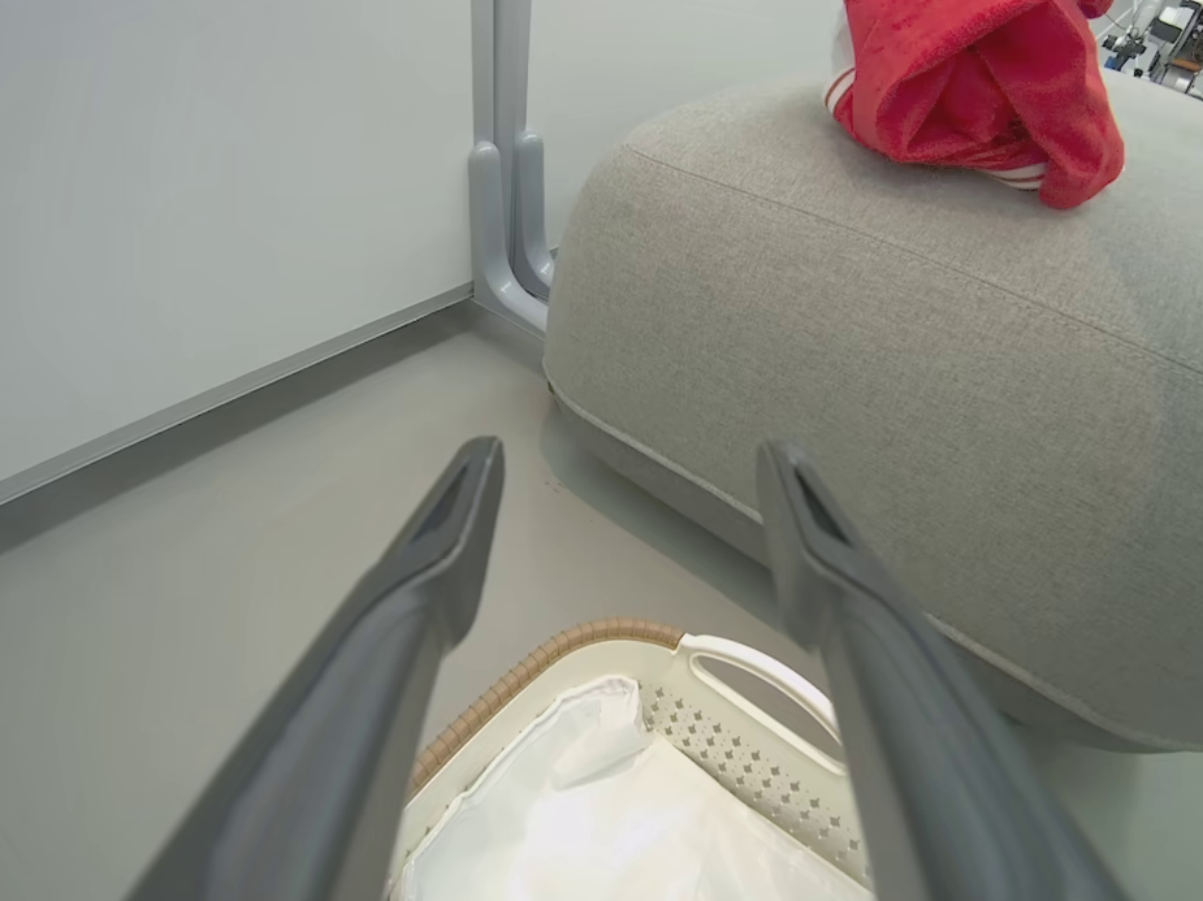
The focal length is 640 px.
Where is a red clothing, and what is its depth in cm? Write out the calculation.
Pixel: (976, 94)
Opposite edges: (827, 92), (1106, 92)
Apparent size = 1106 - 827 = 279 px
Actual size ≈ 15.2 cm
Distance from the camera = focal length · actual size / apparent size = 640 · 15.2 / 279 = 34.9 cm
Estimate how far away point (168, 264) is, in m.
0.451
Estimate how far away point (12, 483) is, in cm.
44.2
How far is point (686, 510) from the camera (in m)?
0.509
